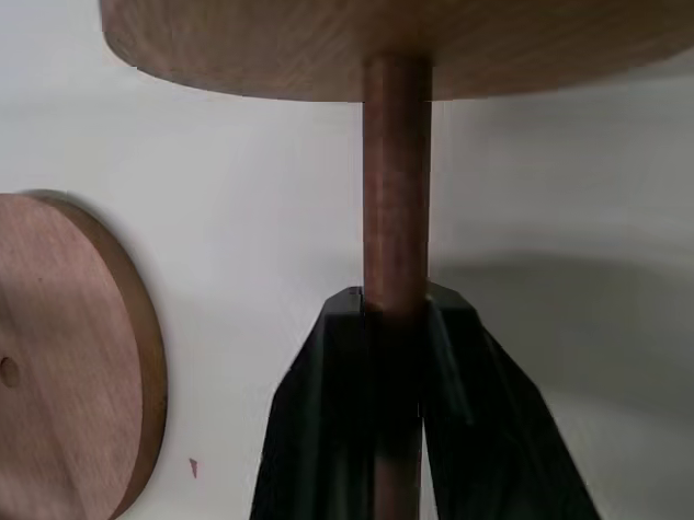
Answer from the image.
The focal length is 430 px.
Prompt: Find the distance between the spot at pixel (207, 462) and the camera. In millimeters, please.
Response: Depth: 162 mm.

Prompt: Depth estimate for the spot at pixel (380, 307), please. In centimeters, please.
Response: It's 7.6 cm away.

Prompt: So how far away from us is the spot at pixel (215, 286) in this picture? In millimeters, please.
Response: Roughly 156 mm.

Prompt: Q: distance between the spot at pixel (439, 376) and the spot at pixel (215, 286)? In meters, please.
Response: The distance is about 0.109 m.

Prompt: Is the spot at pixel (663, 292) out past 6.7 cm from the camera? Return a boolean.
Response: true

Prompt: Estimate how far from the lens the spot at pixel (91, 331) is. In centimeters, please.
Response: Close to 16.5 cm.

